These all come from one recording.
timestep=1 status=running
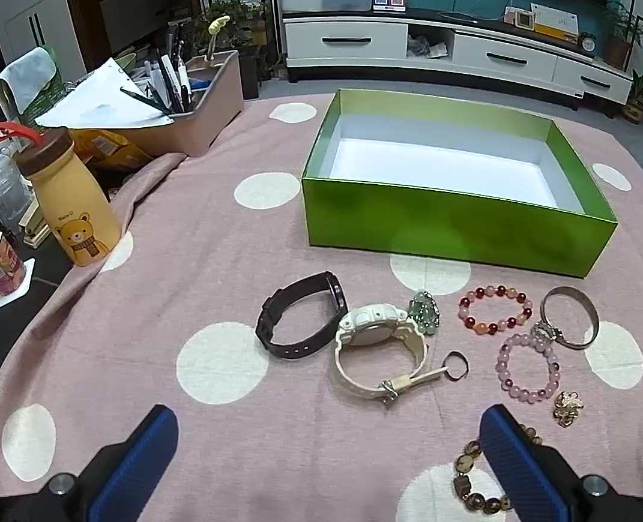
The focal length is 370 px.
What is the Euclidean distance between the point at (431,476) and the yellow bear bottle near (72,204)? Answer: ~37.8 cm.
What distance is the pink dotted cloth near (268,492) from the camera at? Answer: ~19.3 cm.
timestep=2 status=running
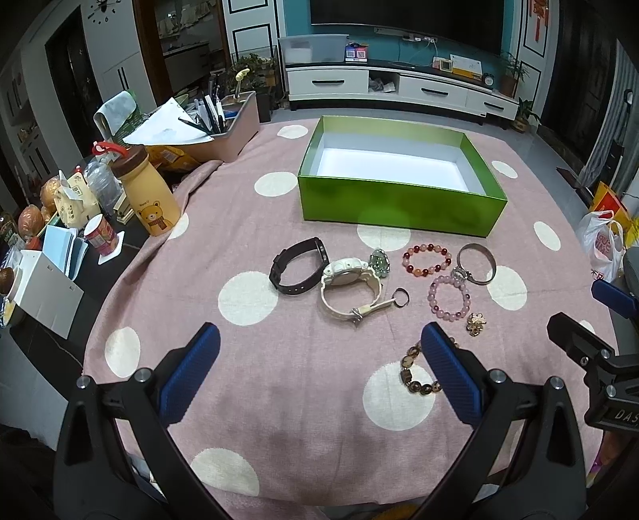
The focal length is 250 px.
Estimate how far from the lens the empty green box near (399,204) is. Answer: ~28.7 cm.
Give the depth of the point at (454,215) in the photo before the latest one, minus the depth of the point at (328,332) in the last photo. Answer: 3.9 cm.
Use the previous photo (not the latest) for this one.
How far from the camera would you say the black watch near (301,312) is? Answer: ~28.7 cm.
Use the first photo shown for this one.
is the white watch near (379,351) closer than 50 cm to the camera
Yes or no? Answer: Yes.
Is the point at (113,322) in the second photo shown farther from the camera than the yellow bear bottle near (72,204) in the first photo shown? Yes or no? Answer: No.
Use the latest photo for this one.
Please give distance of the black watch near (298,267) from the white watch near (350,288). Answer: ~6.7 cm.
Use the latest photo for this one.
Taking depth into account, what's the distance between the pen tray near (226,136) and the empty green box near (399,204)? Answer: ~34.2 cm.
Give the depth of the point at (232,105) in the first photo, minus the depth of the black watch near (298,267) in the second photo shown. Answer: 23.7 cm.
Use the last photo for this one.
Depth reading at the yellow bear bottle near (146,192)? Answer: ~28.4 cm.
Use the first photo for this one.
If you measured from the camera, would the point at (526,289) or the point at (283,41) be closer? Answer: The point at (526,289).
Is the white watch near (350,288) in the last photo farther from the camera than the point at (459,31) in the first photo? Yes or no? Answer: No.
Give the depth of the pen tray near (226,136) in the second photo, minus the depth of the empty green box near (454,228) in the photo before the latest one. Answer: 11.8 cm.
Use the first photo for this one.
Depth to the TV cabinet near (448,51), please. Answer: ~163.5 cm.
